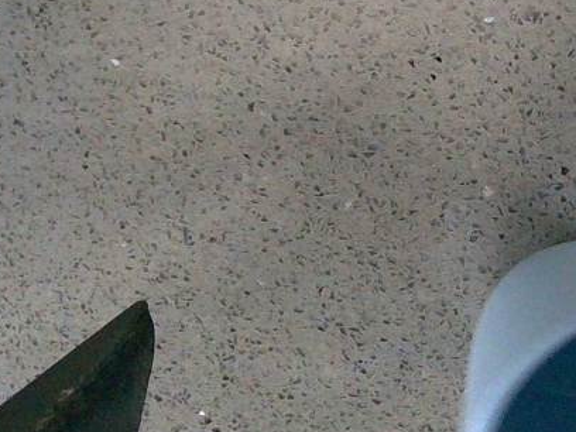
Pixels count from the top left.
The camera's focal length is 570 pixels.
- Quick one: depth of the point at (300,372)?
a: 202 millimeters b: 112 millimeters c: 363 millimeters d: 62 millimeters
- a
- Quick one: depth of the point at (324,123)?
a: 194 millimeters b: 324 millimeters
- a
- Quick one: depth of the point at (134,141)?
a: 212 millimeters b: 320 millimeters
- a
